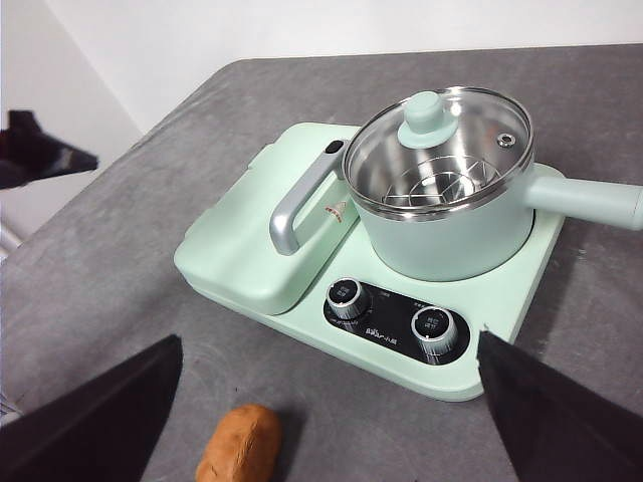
The distance from the camera to the spot at pixel (x=366, y=408) is 40.0 cm.
The camera sees the potato near (x=239, y=442) at a depth of 36.6 cm.
The spot at pixel (x=275, y=56) sits 101.6 cm from the camera.
Looking at the spot at pixel (x=191, y=417) and the spot at pixel (x=43, y=365), the one further back is the spot at pixel (x=43, y=365).
Of the spot at pixel (x=18, y=416) and the spot at pixel (x=206, y=185), the lower depth value goes to the spot at pixel (x=18, y=416).
From the lens, the spot at pixel (x=99, y=39) is about 135.9 cm away.
